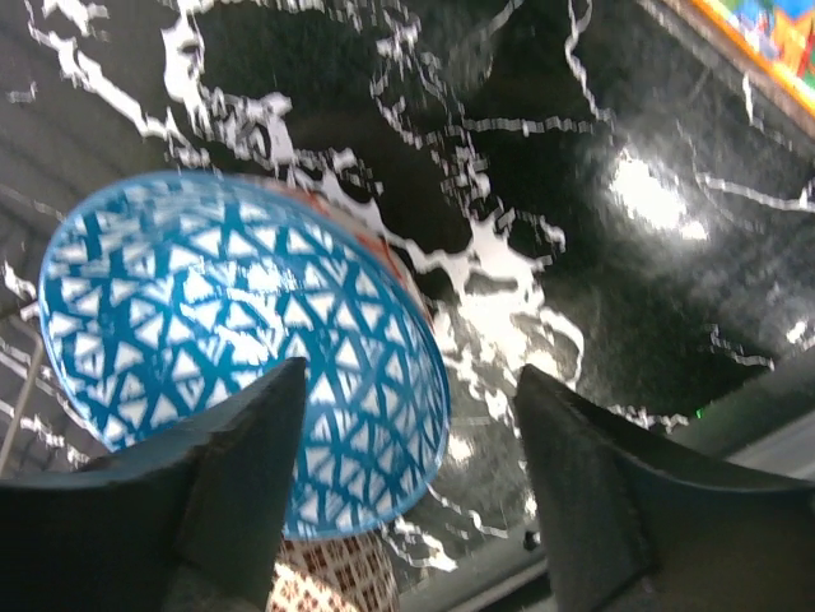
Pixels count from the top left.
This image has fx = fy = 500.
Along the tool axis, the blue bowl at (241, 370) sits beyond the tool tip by 2.2 centimeters.
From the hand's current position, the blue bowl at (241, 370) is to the left.
